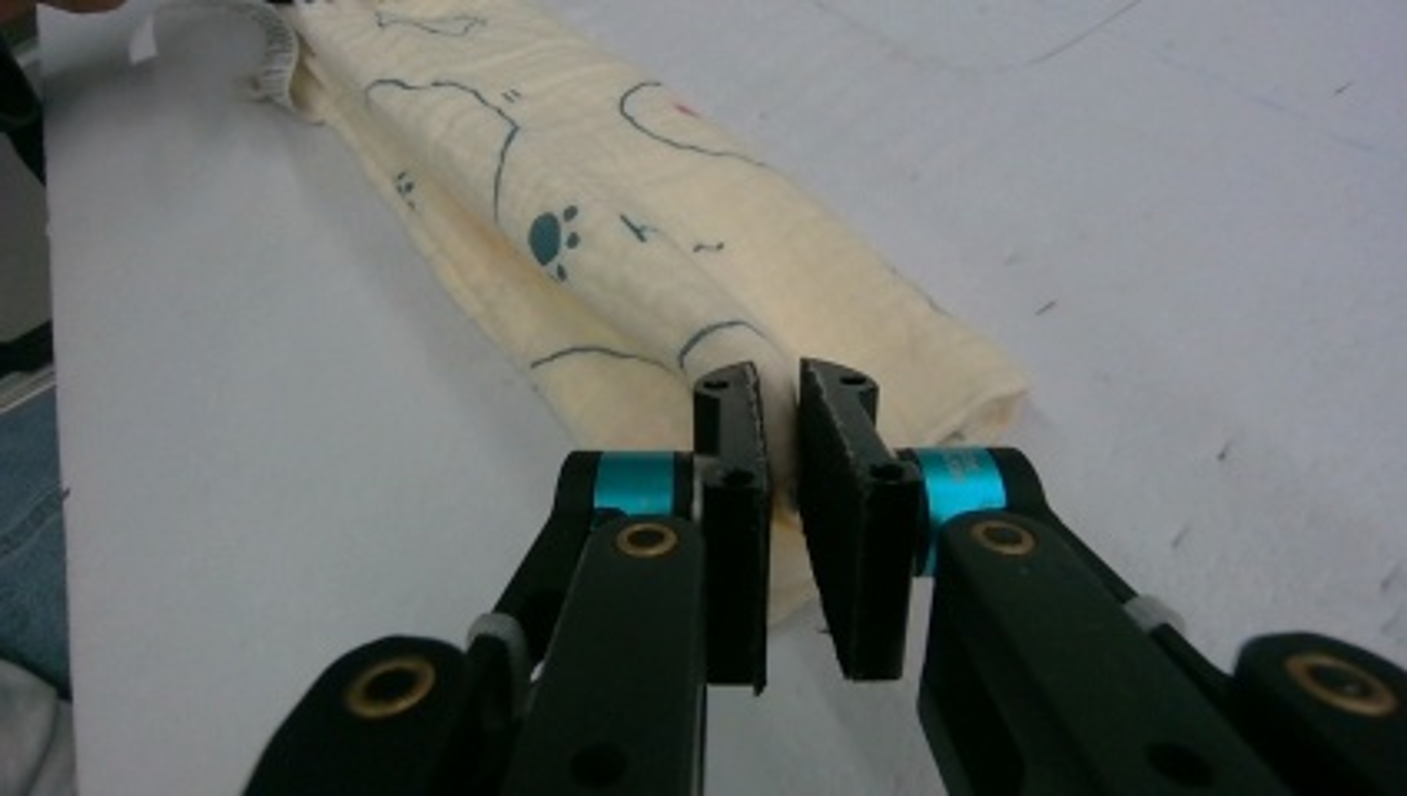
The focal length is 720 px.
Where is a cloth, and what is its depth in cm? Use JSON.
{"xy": [628, 247], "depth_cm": 15.2}
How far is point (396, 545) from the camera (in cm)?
15.9
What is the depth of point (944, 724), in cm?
7.1
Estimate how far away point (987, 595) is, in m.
0.061
